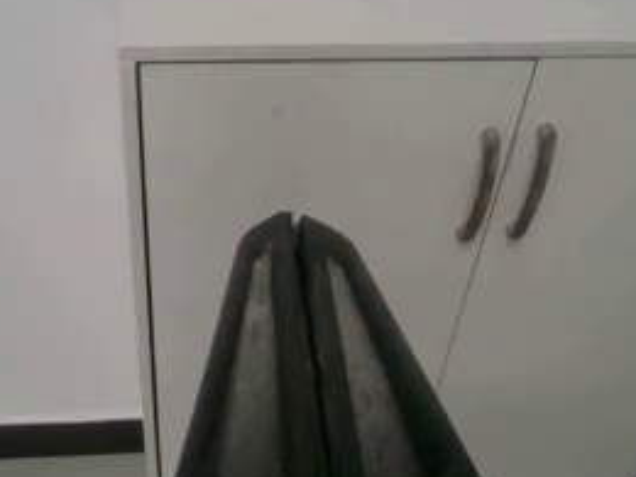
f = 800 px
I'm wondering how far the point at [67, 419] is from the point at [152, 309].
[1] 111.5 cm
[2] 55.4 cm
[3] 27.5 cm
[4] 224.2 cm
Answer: 2
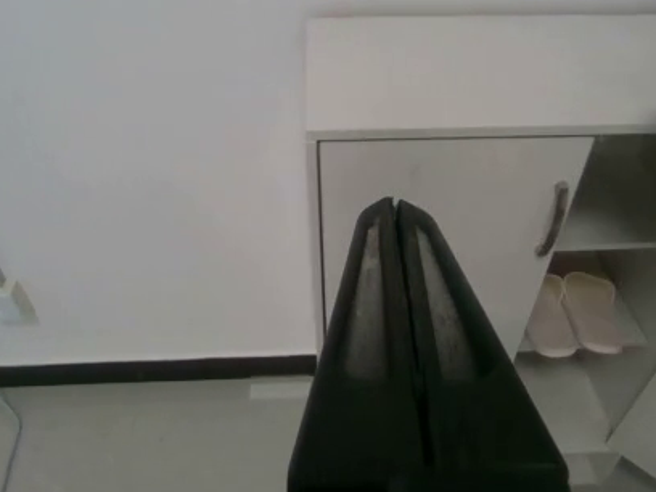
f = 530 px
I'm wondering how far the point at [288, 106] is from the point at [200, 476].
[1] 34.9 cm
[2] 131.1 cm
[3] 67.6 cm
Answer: 3
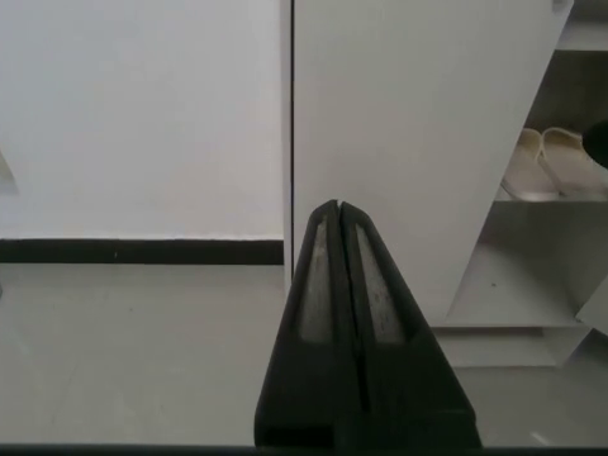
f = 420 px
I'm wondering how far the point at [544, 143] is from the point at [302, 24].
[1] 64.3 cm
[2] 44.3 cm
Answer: 2
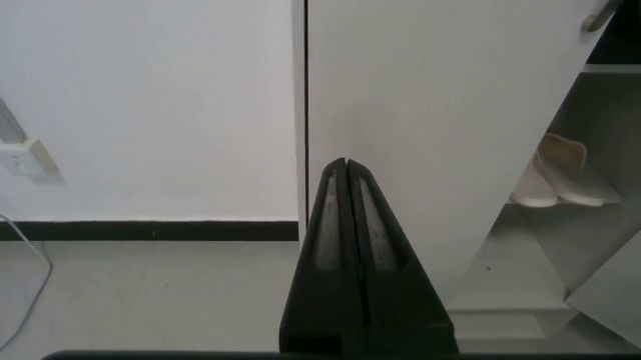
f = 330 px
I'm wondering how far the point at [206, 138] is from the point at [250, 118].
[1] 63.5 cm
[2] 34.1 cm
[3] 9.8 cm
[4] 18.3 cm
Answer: 3
